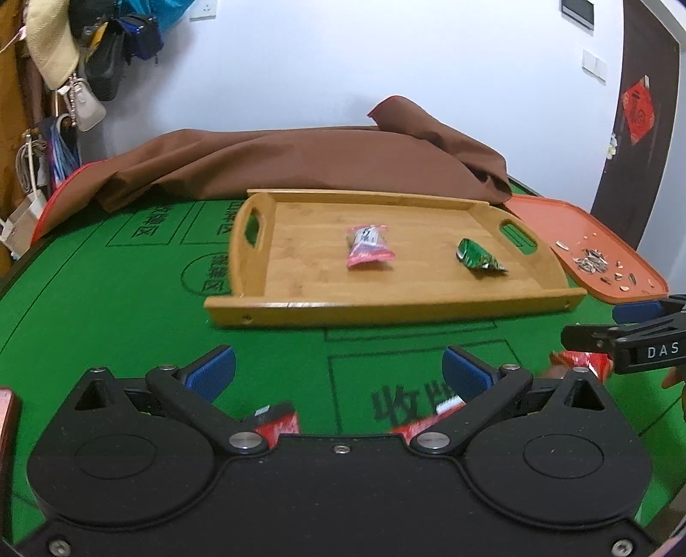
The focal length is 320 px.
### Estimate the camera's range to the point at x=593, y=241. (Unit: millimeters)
462 mm.

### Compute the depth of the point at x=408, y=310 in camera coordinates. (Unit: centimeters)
25.0 cm.

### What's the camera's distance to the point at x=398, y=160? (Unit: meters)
0.538 m.

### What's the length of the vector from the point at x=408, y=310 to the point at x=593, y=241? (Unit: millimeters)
478 mm.

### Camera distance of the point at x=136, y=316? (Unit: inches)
9.4 in.

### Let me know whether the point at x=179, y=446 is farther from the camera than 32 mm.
Yes.

